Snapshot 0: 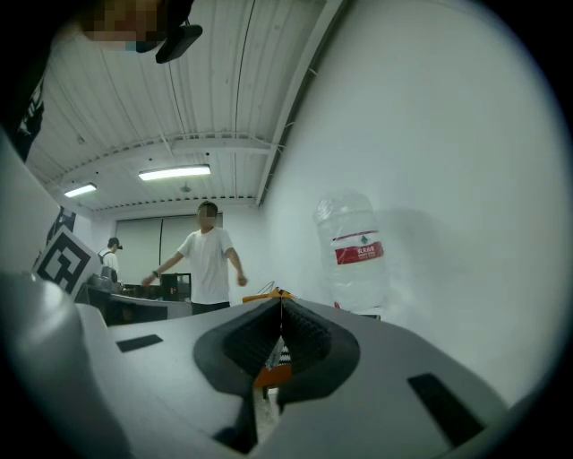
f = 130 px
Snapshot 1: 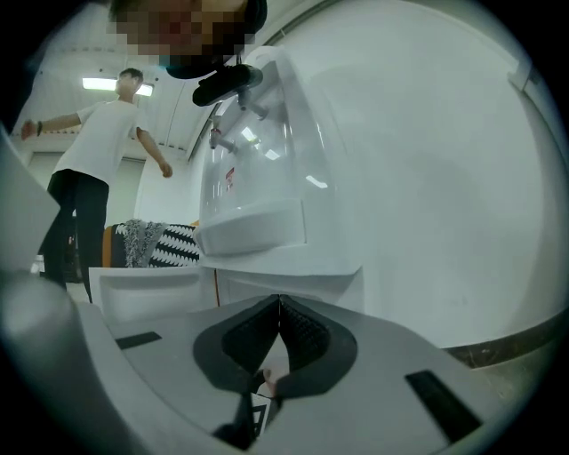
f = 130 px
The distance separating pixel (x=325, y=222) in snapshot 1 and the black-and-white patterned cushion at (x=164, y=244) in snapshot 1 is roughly six hundred ten millimetres.
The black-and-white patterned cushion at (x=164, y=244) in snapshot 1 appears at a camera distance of four hundred thirty-three millimetres.
